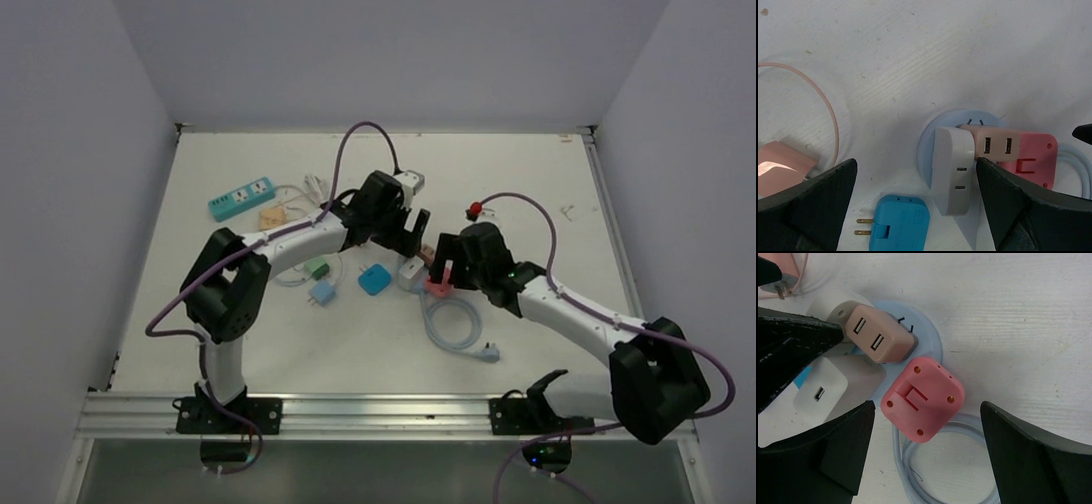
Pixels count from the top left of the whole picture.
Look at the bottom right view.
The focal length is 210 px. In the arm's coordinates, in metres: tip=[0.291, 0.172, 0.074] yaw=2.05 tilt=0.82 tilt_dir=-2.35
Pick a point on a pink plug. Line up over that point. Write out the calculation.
Pink plug: at (922, 396)
Spot straight below the gripper: (933, 402)
Offset right in the image ≈ -0.010 m
Offset up in the image ≈ 0.003 m
Image right, in the arm's axes = (cos(yaw), sin(yaw)) = (cos(2.05), sin(2.05)) = (-0.461, 0.887)
Image up, in the arm's axes = (-sin(yaw), cos(yaw)) = (-0.887, -0.461)
Move = offset right · image right + offset up · image up = -0.010 · (-0.461, 0.887) + 0.003 · (-0.887, -0.461) = (0.002, -0.010) m
New position = tip + move = (0.291, 0.172) + (0.002, -0.010) = (0.293, 0.162) m
Length of the move = √(0.002² + (-0.010)²) = 0.010 m
Lined up before moving (within 0.02 m)? 0.010 < 0.02, so yes
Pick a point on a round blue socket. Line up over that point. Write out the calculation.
Round blue socket: at (927, 331)
Spot straight below the gripper: (933, 402)
Offset right in the image ≈ -0.012 m
Offset up in the image ≈ 0.058 m
Image right, in the arm's axes = (cos(yaw), sin(yaw)) = (cos(2.05), sin(2.05)) = (-0.461, 0.887)
Image up, in the arm's axes = (-sin(yaw), cos(yaw)) = (-0.887, -0.461)
Move = offset right · image right + offset up · image up = -0.012 · (-0.461, 0.887) + 0.058 · (-0.887, -0.461) = (-0.046, -0.037) m
New position = tip + move = (0.291, 0.172) + (-0.046, -0.037) = (0.245, 0.135) m
Length of the move = √((-0.046)² + (-0.037)²) = 0.059 m
Lined up before moving (within 0.02 m)? 0.059 ≥ 0.02, so no
